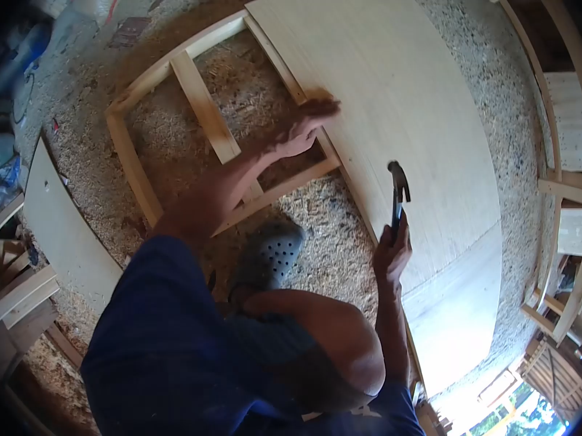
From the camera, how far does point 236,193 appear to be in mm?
363

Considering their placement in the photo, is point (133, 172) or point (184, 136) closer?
point (133, 172)

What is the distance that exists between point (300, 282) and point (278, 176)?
30.2 cm

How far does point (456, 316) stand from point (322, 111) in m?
0.86

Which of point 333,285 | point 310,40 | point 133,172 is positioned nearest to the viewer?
point 310,40

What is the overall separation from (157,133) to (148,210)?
8.68 inches

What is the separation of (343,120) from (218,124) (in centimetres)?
27.5

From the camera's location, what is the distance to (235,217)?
499 mm

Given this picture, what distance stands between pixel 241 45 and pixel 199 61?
0.13 m

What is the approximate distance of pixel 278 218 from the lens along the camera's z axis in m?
0.56

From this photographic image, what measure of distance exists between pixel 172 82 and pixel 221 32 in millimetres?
206

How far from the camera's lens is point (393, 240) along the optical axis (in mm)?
426

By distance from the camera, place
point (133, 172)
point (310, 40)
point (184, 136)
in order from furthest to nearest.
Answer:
point (184, 136)
point (133, 172)
point (310, 40)

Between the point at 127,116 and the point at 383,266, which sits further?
the point at 127,116

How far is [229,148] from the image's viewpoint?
45.6cm

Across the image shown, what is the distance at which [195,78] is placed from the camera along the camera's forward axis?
413mm

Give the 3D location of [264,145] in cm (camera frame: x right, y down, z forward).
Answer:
(-5.1, -13.5, 40.1)

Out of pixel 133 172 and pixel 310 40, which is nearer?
pixel 310 40

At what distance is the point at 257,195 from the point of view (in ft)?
1.61

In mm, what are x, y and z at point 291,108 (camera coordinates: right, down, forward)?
(-1, -270, 503)

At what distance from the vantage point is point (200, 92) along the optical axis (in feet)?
1.38

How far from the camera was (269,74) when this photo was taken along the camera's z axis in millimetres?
491

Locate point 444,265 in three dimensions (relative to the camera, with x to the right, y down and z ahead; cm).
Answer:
(46.8, 14.7, 55.5)
